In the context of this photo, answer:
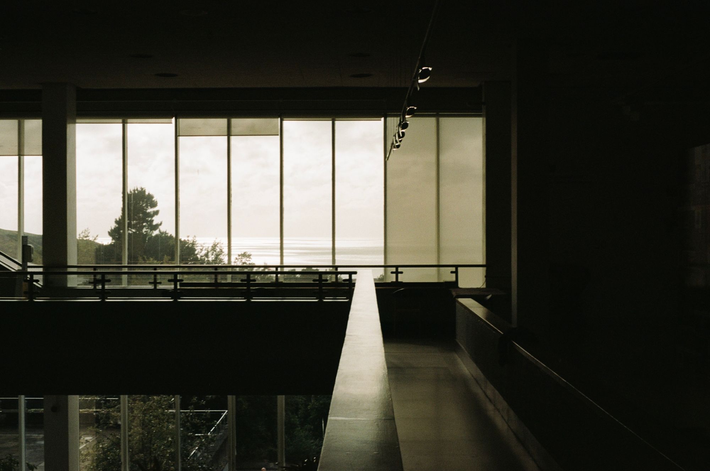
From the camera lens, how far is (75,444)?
1186 cm

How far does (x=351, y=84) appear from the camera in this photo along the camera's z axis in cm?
1209

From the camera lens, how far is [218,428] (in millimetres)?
13391

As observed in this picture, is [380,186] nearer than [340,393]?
No

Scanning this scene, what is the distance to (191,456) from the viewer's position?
1348cm

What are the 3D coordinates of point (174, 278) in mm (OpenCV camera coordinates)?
(-3553, 840, 11531)

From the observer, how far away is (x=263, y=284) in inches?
468

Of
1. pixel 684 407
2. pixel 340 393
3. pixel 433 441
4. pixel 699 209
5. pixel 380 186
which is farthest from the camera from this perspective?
pixel 380 186

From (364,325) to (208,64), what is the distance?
7.71 metres

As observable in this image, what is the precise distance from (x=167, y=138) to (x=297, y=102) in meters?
3.27

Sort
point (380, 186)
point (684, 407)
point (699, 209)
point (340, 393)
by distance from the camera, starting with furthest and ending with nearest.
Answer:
1. point (380, 186)
2. point (699, 209)
3. point (684, 407)
4. point (340, 393)

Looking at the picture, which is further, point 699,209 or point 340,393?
point 699,209

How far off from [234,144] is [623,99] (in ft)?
28.4

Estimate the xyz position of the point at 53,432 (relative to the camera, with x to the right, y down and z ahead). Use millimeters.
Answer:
(-5935, 3876, 11539)

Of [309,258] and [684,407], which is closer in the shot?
[684,407]

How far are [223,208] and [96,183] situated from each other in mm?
3119

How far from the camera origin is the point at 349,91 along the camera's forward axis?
44.2ft

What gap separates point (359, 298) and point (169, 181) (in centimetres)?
960

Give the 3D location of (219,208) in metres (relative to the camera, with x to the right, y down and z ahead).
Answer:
(-3.25, -0.64, 14.12)

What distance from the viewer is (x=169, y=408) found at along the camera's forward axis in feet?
43.9

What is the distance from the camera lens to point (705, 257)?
11.0 metres

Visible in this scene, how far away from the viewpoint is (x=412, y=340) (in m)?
10.2

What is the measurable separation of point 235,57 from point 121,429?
8909 millimetres
